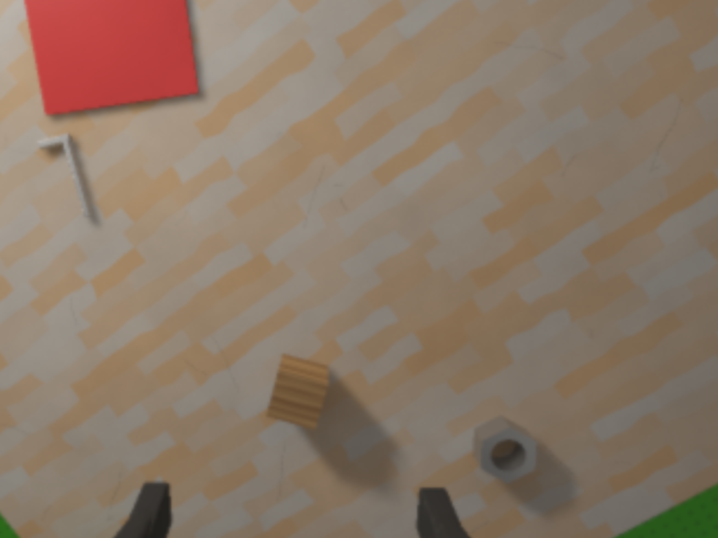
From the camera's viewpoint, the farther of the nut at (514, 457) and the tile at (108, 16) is the nut.
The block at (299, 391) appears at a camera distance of 9.5 inches.
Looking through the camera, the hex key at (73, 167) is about 9.4 inches away.
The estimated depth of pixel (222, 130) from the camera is 9.6 inches.
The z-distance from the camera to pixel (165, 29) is 9.2 inches.
